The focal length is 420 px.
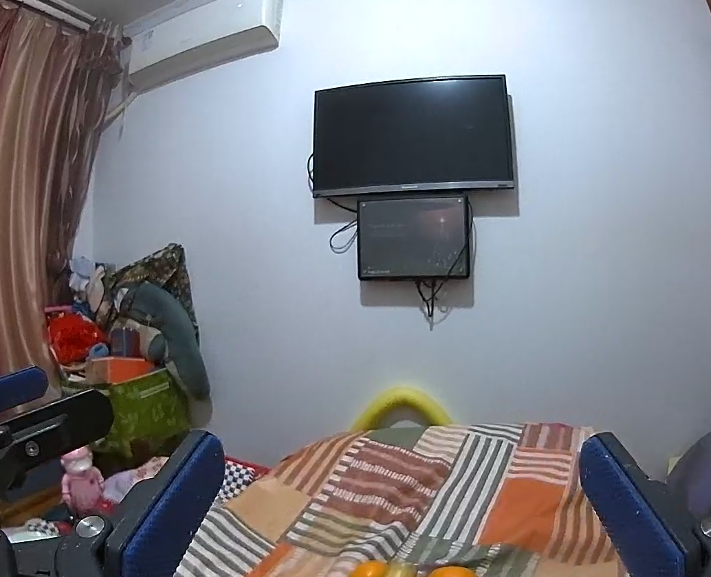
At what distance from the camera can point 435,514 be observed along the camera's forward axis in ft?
2.058

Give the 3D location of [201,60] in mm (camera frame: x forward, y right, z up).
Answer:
(1740, -762, 1096)

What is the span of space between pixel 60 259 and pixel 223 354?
1.019 metres

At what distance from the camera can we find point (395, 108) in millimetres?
1466

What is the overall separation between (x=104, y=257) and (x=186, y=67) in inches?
41.33

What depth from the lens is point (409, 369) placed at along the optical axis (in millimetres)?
1546

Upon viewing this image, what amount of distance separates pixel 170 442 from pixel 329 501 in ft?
4.180

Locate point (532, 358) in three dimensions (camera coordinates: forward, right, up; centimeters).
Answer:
(141.5, 63.1, -24.6)

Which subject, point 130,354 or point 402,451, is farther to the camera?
point 130,354

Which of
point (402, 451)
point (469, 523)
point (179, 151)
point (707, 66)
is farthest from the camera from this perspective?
point (179, 151)

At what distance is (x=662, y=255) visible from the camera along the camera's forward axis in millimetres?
1260

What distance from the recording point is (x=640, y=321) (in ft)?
4.241

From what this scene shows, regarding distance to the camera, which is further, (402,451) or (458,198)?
(458,198)

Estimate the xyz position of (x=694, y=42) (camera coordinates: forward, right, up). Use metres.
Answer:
(1.149, 1.397, 1.110)

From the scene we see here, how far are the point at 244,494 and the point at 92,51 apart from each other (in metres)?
2.241

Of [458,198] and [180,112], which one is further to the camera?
[180,112]

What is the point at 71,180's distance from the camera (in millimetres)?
1762

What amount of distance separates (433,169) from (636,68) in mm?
966

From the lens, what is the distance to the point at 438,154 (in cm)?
142.8

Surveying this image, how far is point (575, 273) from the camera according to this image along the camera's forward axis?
1.363 meters

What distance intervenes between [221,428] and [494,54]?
1956mm

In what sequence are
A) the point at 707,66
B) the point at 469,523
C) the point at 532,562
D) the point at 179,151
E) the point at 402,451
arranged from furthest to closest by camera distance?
1. the point at 179,151
2. the point at 707,66
3. the point at 402,451
4. the point at 469,523
5. the point at 532,562

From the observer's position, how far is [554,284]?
138.7 centimetres
